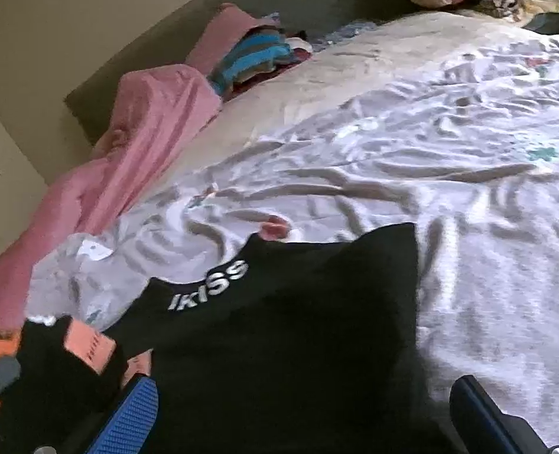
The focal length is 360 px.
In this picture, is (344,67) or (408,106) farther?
(344,67)

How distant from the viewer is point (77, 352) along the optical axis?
0.203m

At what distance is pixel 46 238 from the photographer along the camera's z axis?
77.1 centimetres

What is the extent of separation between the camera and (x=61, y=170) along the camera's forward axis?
8.206 feet

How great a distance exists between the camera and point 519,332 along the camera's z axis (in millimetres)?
163

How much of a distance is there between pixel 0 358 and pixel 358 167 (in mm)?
385

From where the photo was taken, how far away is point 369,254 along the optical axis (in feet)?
0.806

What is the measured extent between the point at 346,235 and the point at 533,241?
16.2cm

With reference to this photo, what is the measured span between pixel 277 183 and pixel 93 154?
136.7 cm

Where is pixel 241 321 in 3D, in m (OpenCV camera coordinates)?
(-0.030, 0.074, 0.279)

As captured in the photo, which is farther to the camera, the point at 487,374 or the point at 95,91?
the point at 95,91

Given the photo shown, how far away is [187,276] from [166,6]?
2119 mm

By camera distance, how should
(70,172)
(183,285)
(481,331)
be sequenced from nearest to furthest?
(481,331)
(183,285)
(70,172)

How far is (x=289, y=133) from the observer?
624mm

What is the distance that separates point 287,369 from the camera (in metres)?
0.222

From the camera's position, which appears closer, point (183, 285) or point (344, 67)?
point (183, 285)

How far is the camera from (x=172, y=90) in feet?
4.526

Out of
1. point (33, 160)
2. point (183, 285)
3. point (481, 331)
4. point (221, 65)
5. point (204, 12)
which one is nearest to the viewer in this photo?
point (481, 331)

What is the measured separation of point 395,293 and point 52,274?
0.772m

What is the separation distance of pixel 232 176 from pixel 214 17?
1.542 m

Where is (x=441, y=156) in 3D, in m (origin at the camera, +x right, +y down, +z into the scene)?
(0.166, -0.078, 0.347)

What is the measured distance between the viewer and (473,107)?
0.391 meters

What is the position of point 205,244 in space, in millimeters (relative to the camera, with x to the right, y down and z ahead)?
(-93, 21, 451)
